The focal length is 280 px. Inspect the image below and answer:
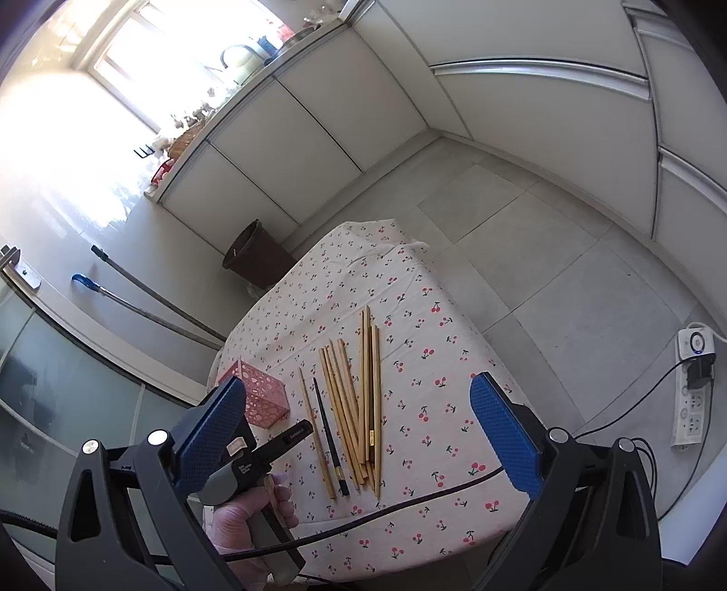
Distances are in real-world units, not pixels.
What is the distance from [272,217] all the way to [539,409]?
1308mm

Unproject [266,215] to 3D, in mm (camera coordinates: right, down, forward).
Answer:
(-450, -414, 1271)

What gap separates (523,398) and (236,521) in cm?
31.4

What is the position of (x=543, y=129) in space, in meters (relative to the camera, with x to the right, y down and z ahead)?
(0.425, -0.393, 0.449)

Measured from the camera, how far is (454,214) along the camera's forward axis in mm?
843

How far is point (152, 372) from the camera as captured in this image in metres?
0.561

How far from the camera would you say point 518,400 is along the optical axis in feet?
0.794

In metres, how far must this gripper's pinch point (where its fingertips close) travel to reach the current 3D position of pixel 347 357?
0.297

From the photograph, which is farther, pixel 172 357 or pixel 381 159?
pixel 381 159

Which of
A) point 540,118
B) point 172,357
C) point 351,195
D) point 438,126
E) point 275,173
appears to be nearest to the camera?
point 540,118

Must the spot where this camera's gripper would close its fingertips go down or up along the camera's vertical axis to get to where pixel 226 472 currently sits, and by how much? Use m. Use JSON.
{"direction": "down", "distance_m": 0.124}

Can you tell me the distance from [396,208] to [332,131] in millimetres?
465

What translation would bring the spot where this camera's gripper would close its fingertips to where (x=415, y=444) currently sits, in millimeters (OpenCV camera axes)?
(62, 124, 149)

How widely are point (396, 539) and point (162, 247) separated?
1264mm

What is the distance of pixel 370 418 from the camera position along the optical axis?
331mm

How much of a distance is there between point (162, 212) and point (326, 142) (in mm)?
859

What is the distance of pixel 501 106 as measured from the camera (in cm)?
52.6

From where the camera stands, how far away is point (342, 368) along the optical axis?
0.416 meters

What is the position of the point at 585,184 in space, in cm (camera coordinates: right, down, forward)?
(51.8, -26.4, 44.0)

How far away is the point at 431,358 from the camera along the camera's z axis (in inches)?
12.98

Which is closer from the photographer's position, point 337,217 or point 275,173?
point 275,173

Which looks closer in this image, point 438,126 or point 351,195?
point 438,126

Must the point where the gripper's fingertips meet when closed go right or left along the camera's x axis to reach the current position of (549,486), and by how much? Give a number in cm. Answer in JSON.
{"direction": "right", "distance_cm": 4.6}

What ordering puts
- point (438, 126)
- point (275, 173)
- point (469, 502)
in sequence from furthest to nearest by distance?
1. point (275, 173)
2. point (438, 126)
3. point (469, 502)

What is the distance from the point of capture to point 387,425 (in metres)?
0.315

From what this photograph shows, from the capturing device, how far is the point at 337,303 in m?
0.502

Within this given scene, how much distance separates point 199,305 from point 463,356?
1.040m
